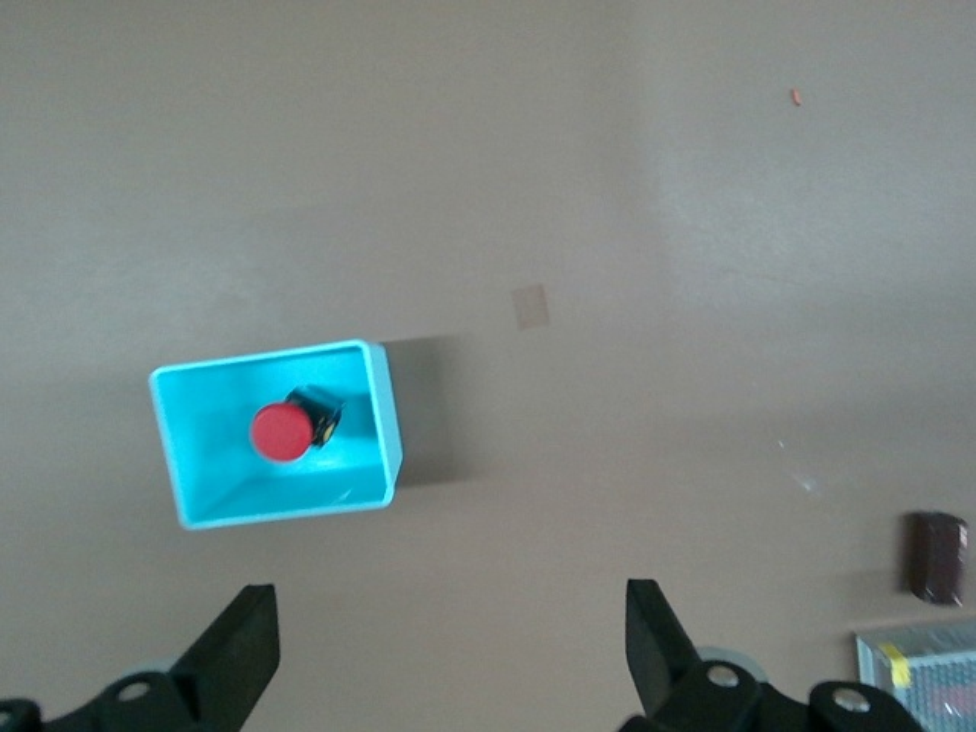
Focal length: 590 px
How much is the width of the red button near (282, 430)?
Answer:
about 1.5 in
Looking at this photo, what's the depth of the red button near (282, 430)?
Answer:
about 14.4 in
